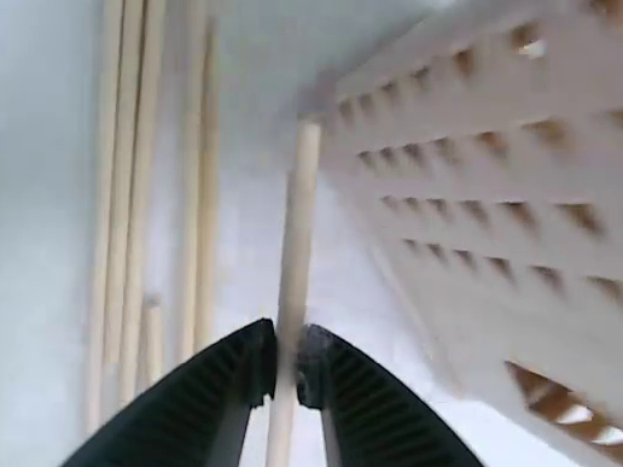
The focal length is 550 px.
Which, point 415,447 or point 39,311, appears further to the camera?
point 39,311

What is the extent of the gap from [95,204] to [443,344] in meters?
0.15

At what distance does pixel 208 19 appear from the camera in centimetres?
21.2

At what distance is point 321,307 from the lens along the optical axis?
0.783 feet

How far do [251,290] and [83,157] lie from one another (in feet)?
0.28

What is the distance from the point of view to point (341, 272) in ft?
0.79

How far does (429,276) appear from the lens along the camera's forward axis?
215mm

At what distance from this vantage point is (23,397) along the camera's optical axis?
20.3cm

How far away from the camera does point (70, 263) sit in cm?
20.4

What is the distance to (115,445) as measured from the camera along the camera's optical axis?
8.7 centimetres

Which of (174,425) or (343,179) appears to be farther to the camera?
(343,179)

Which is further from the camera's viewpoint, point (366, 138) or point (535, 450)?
point (535, 450)

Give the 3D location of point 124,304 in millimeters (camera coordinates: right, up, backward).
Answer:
(-73, -28, -213)

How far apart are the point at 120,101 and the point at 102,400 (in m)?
0.12

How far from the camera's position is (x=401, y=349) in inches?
10.01

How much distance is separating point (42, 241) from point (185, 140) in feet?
0.21

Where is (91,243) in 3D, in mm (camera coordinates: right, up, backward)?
(-84, -4, -206)

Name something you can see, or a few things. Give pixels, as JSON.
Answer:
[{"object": "perforated basket", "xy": [516, 150]}]
